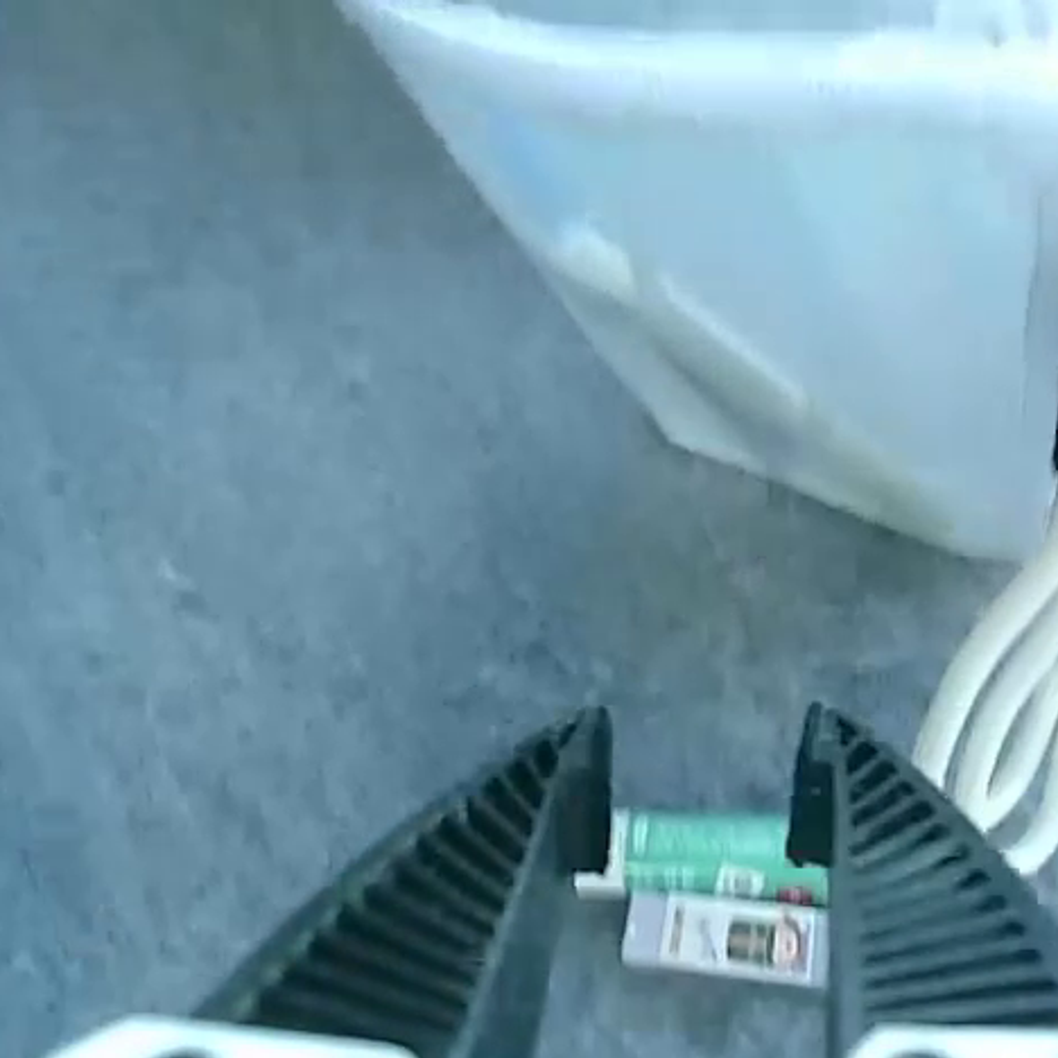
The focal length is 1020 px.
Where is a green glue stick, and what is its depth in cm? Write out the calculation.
Location: (661, 853)
Opposite edges: (700, 894), (703, 815)
Span in the image = √((703 − 700)² + (894 − 815)²) = 79 px
True span ≈ 1.8 cm
Distance from the camera = focal length × true span ÷ span in the image = 1020 × 1.8 ÷ 79 = 23.2 cm
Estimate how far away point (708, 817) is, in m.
0.252
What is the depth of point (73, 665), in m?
0.303
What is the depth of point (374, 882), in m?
0.095
